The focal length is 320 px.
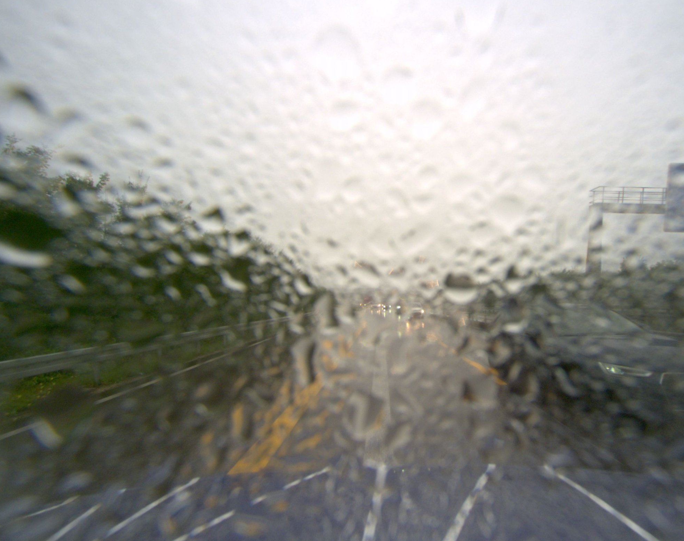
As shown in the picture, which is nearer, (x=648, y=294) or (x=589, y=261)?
(x=589, y=261)

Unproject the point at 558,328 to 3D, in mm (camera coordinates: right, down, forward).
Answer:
(4508, 1194, 5878)

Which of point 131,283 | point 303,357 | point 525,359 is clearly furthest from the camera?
point 131,283

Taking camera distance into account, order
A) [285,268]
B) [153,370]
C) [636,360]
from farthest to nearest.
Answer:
[285,268] → [153,370] → [636,360]

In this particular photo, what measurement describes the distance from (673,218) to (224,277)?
29.6 m

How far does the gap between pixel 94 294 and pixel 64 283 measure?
100 centimetres

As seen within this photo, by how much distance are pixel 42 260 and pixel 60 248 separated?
889 millimetres

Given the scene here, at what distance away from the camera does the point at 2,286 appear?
9996mm

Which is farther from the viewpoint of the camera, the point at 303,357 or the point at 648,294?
the point at 648,294

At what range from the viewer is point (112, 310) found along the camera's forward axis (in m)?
12.3

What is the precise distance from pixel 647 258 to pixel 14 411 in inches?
2531

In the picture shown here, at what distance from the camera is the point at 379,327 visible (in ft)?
70.2

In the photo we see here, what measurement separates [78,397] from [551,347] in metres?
8.55

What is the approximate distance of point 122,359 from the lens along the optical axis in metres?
7.66

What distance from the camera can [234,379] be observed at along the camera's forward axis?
7.32 m

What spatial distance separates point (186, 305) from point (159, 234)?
3789mm

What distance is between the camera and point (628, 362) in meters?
3.60

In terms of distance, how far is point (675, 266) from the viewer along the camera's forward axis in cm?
3656

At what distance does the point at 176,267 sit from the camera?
55.1 feet

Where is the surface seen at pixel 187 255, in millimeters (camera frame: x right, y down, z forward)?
(-7873, -660, 18144)

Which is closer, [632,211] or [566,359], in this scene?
[566,359]

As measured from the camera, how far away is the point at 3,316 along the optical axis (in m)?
9.16

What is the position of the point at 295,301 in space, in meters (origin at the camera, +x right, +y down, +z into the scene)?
(-6.04, 4.39, 44.29)
